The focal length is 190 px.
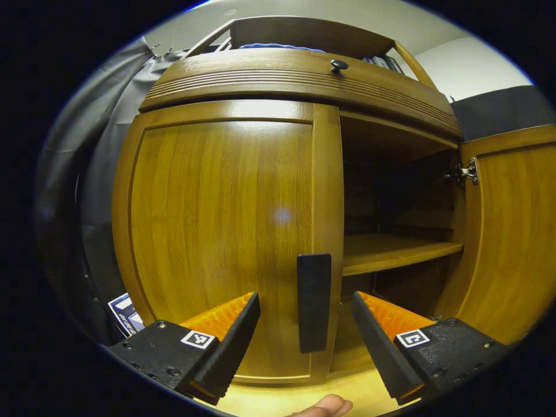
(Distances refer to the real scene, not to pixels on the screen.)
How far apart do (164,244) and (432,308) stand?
496 mm

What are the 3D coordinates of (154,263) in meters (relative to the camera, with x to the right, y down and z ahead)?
(-0.136, 0.064, 0.160)

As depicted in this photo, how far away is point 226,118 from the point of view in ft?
0.550

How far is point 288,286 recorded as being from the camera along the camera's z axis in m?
0.171

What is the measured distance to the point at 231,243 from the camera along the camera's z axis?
168 millimetres

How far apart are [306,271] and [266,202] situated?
0.078 m

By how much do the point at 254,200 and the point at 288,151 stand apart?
0.063m

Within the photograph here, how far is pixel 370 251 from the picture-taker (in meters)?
0.254

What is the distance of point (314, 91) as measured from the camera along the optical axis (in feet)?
0.555

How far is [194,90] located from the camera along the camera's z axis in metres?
0.160

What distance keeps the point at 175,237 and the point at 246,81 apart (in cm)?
20.7

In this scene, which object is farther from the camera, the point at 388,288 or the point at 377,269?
the point at 388,288

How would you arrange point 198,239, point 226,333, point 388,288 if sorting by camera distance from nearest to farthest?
point 226,333
point 198,239
point 388,288

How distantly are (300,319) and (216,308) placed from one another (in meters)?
0.082

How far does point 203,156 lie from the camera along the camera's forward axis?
0.166 metres

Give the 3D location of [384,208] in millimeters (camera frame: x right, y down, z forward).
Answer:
(311, -2, 479)

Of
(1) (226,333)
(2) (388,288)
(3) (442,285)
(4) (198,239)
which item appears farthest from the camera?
(2) (388,288)

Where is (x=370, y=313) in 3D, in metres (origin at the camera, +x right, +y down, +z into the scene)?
(0.060, 0.083, 0.096)

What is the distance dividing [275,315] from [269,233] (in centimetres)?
10.4

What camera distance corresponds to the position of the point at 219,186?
0.167 meters

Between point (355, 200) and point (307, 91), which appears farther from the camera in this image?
point (355, 200)

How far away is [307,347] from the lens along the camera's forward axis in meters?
0.141

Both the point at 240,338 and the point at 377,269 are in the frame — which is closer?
the point at 240,338
